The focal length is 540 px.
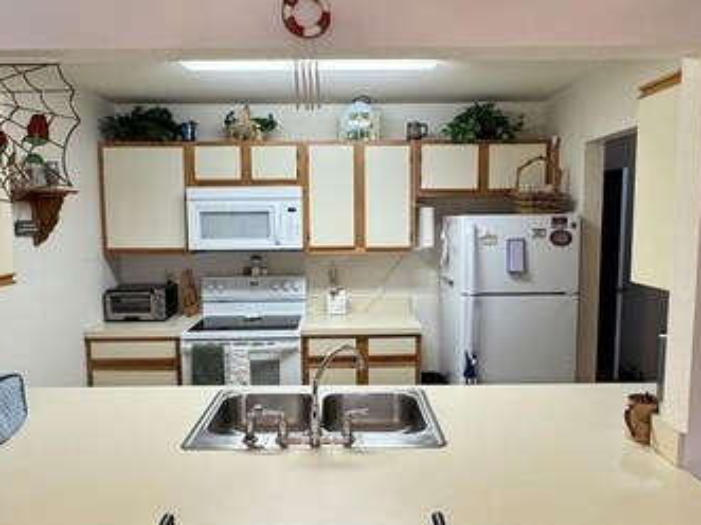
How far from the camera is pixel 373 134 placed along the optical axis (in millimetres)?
3520

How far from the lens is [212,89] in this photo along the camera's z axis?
10.9ft

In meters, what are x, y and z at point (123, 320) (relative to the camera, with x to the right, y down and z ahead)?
(-1.45, 0.37, 3.46)

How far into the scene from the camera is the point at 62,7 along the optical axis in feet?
4.27

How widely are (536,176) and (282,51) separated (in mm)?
2525

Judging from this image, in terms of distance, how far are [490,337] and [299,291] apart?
131 centimetres

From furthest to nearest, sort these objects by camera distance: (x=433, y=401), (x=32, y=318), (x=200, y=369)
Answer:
1. (x=200, y=369)
2. (x=32, y=318)
3. (x=433, y=401)

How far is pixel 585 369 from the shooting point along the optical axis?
10.7 ft

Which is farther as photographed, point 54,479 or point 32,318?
point 32,318

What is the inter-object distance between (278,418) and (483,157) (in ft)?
7.83

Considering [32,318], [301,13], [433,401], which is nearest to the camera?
[301,13]

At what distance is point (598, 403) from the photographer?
183 cm

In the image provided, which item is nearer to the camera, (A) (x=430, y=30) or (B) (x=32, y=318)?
(A) (x=430, y=30)

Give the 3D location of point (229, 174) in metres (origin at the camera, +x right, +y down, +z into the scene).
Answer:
(-0.77, -0.56, 3.44)

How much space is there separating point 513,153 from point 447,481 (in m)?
2.58

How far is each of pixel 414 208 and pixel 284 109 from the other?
113cm

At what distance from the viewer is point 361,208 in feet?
11.4

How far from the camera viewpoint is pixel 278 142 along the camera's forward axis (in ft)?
11.4

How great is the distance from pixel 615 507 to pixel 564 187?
2.48 m

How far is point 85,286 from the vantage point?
3.24 meters

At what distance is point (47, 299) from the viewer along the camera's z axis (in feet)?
8.96

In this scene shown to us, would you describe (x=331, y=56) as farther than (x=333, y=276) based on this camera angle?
No

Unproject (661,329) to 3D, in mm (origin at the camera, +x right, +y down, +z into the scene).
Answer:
(1518, 326, 2632)
